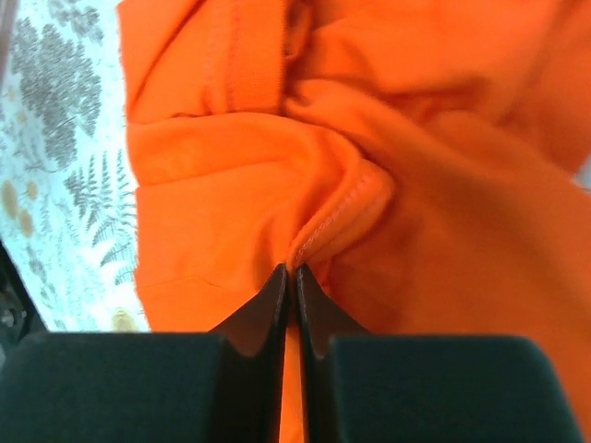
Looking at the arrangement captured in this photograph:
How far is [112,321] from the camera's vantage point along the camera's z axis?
11.42 inches

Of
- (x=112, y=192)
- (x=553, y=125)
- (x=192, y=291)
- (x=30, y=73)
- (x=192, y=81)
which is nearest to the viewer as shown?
(x=553, y=125)

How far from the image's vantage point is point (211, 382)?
38 mm

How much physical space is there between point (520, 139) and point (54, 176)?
34.4cm

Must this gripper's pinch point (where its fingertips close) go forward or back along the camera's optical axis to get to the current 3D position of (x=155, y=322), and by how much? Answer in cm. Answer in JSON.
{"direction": "forward", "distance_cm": 3.8}

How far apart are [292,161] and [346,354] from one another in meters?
0.106

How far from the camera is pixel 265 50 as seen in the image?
0.136m

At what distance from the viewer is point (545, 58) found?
112 mm

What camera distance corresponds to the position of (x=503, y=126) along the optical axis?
119mm

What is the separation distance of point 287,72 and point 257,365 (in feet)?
0.392

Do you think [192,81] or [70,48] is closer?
[192,81]

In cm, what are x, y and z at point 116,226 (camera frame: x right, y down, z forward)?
(-13.4, 0.1, 26.9)

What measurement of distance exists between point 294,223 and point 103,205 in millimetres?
205

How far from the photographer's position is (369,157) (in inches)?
5.22

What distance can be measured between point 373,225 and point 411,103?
0.150 feet

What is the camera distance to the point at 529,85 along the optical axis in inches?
4.50

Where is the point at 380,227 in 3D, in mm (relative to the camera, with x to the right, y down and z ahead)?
(32, 1, 137)

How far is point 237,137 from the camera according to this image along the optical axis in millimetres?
143

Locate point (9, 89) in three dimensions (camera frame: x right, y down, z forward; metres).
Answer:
(-0.271, -0.129, 0.339)

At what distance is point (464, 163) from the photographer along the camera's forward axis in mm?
117

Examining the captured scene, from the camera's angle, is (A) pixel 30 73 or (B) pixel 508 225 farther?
(A) pixel 30 73

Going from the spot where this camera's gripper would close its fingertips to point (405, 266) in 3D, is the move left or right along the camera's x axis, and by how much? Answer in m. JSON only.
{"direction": "right", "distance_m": 0.043}

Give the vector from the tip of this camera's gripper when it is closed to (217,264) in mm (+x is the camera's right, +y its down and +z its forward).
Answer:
(-33, -2, 10)

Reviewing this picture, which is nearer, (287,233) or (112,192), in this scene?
(287,233)

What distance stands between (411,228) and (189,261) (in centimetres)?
9.9

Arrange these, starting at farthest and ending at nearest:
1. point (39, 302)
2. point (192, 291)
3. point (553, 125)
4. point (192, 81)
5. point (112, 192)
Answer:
point (39, 302) > point (112, 192) > point (192, 291) > point (192, 81) > point (553, 125)

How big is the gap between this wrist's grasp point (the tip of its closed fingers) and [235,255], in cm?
2.5
